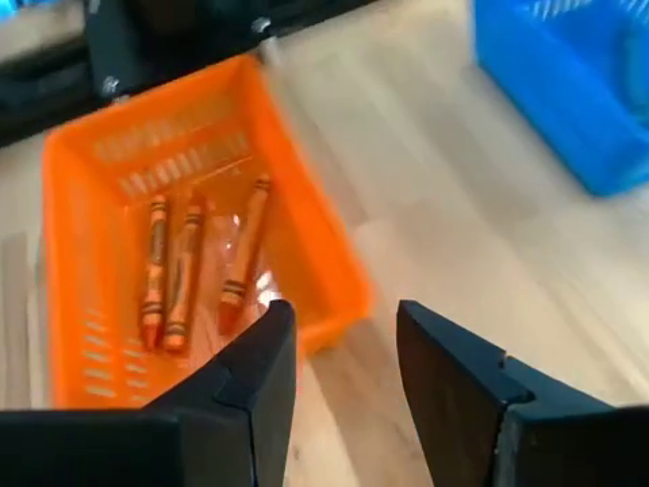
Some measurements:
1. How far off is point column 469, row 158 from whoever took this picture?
Approximately 0.242 metres.
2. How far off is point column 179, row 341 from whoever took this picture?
Approximately 0.202 metres.
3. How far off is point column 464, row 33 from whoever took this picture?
Approximately 0.294 metres.
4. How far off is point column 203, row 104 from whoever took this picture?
Approximately 0.233 metres.
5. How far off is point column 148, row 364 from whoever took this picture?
Approximately 0.201 metres.
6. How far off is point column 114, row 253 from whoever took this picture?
Approximately 0.220 metres.
